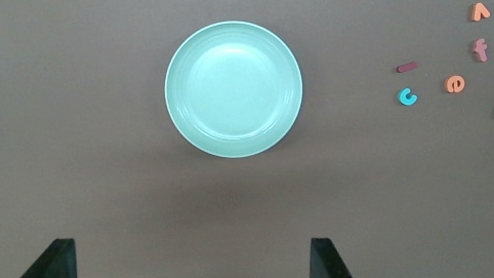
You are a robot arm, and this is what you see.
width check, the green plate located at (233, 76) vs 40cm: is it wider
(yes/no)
No.
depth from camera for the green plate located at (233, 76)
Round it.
About 59cm.
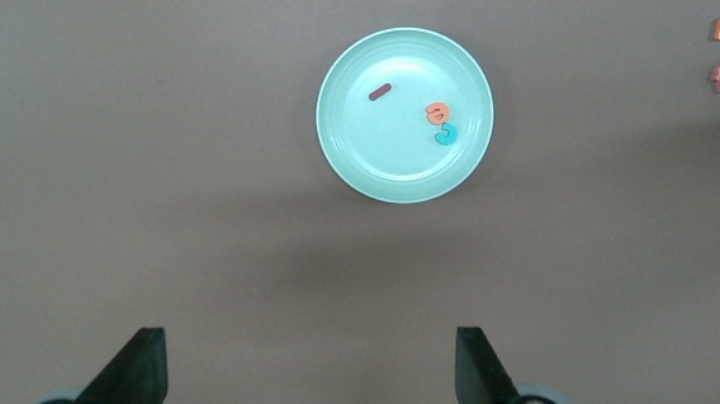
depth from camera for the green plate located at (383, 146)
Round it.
About 57cm.
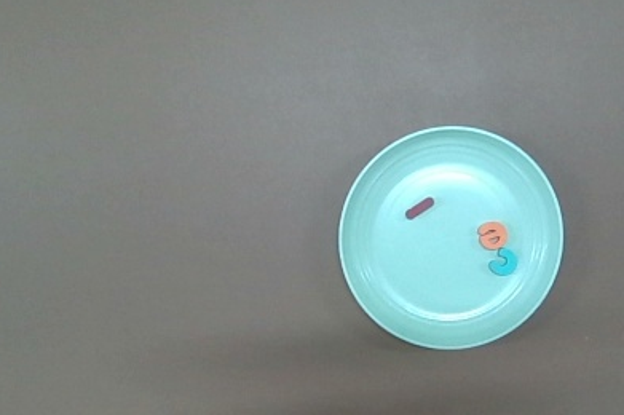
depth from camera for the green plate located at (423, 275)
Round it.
About 57cm.
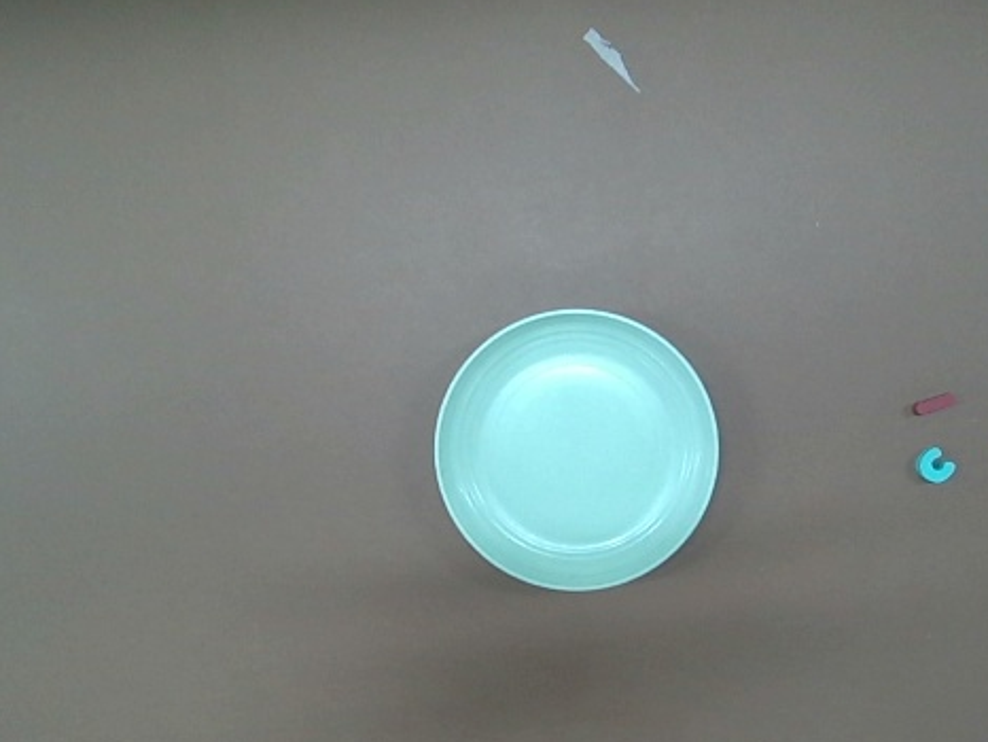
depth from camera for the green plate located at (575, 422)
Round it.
About 59cm.
